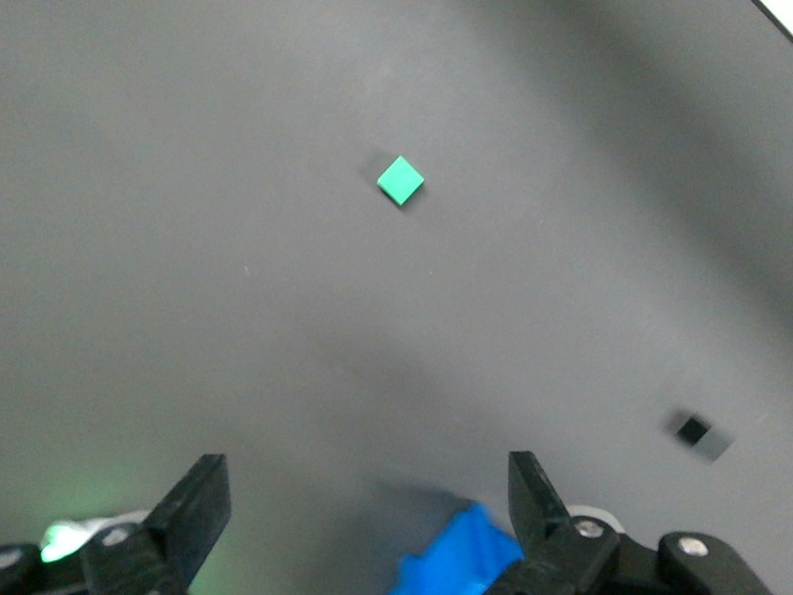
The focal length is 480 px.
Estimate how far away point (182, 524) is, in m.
0.12
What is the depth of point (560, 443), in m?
0.60
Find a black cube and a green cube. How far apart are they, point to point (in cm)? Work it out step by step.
Black cube: at (694, 429), depth: about 58.9 cm
Green cube: at (399, 182), depth: about 52.0 cm
Offset across the image: about 46.4 cm
Depth offset = 58.9 - 52.0 = 6.9 cm
Straight-line distance = sqrt(offset across the image^2 + depth offset^2) = sqrt(46.4^2 + 6.9^2) = 46.9 cm
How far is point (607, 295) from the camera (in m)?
0.56
